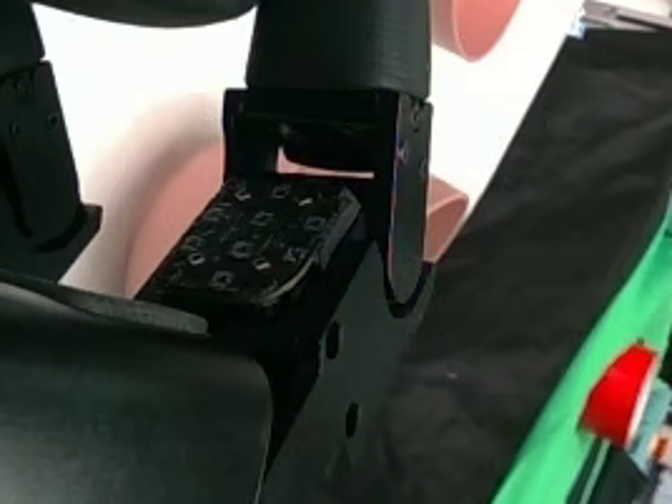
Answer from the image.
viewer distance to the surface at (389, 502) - 87 centimeters
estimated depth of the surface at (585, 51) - 105 centimeters
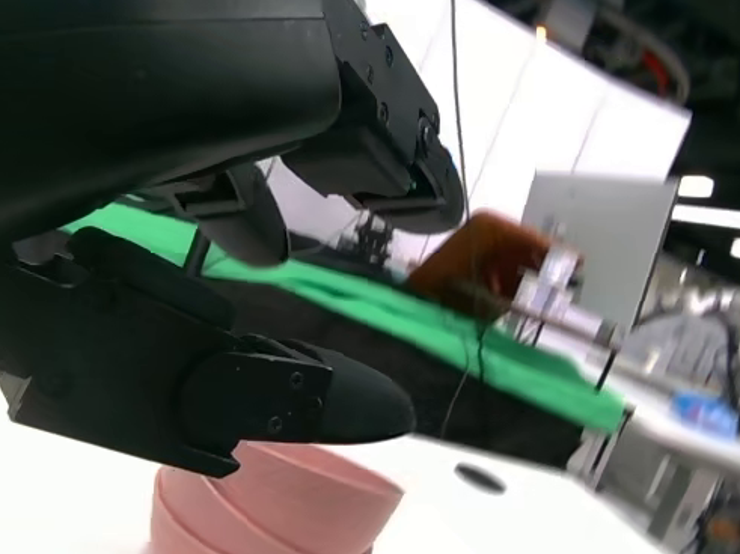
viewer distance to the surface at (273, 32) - 8 centimeters
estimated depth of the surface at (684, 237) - 502 centimeters
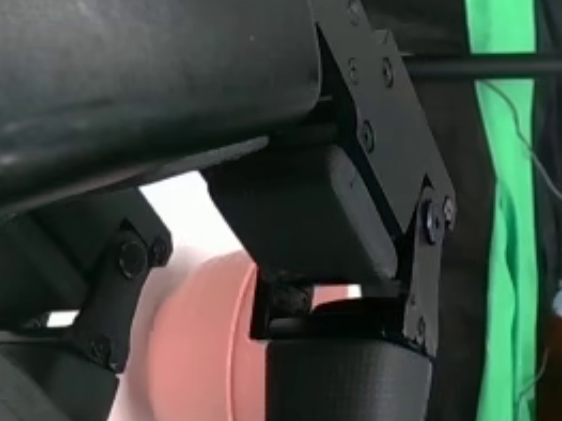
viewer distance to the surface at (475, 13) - 83 centimeters
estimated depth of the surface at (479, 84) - 86 centimeters
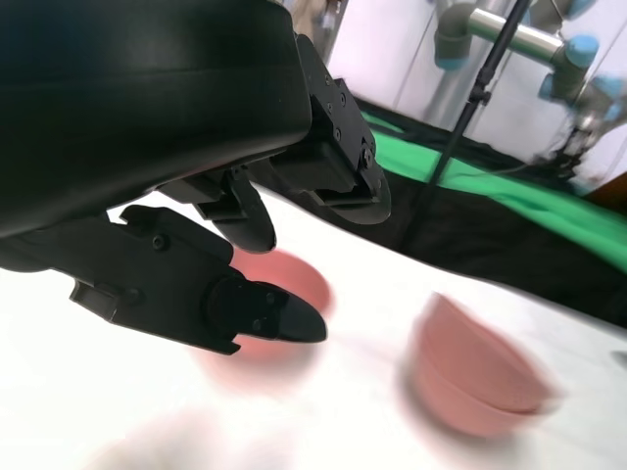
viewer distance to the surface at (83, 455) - 21 centimeters
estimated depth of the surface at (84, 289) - 8 centimeters
